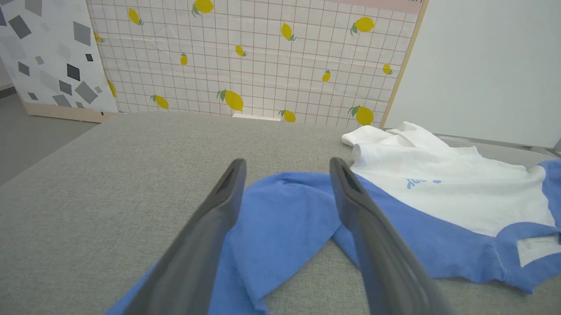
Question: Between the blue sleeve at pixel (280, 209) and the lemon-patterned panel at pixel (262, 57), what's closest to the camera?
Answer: The blue sleeve

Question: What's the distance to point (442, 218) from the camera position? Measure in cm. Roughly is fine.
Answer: 24 cm

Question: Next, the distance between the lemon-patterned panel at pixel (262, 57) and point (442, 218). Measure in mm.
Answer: 803 mm

